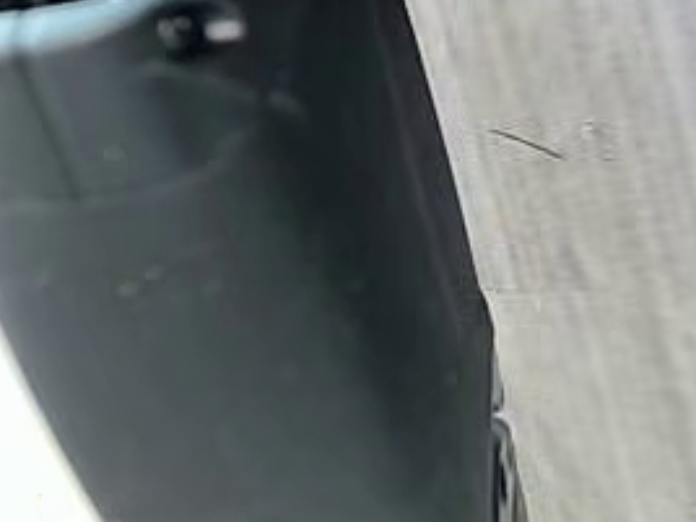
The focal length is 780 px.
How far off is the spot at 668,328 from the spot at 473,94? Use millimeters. They're about 309 mm apart.
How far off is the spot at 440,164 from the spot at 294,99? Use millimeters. They're about 19 mm apart.
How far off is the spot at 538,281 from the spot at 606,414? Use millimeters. They're about 157 mm apart.
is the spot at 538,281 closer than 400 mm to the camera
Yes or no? no
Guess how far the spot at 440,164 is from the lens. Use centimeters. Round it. Roughly 7 cm from the viewpoint.
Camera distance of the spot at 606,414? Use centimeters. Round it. Its depth is about 83 cm.
